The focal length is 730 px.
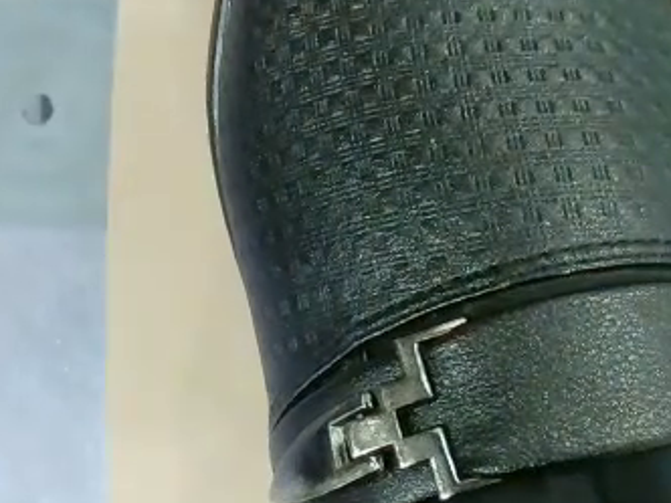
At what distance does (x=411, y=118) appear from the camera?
0.347 ft

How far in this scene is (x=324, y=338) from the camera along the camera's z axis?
4.27 inches

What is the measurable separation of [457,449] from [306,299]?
0.035 metres

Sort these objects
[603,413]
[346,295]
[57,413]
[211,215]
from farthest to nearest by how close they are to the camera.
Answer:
[57,413]
[211,215]
[346,295]
[603,413]

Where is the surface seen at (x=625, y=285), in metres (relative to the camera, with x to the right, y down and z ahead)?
(0.038, 0.004, 0.092)

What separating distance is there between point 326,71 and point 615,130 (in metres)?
0.045

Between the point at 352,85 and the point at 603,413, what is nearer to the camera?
the point at 603,413

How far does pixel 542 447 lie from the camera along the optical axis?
87mm

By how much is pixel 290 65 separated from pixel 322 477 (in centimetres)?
6.5

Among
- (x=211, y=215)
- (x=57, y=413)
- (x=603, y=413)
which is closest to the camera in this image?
(x=603, y=413)

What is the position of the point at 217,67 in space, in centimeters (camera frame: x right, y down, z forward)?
(-2.2, -3.5, 13.6)

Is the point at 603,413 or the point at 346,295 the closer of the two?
the point at 603,413

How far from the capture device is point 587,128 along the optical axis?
0.100 m

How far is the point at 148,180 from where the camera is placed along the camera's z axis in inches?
11.63

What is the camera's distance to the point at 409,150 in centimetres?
10.5

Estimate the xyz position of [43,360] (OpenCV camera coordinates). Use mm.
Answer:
(-535, 193, 1263)

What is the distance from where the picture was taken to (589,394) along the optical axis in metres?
0.088

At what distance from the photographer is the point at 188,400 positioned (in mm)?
325

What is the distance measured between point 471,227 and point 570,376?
2.4 centimetres

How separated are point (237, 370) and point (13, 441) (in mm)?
1193

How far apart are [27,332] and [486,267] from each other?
4.244 feet

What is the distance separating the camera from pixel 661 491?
0.087 meters
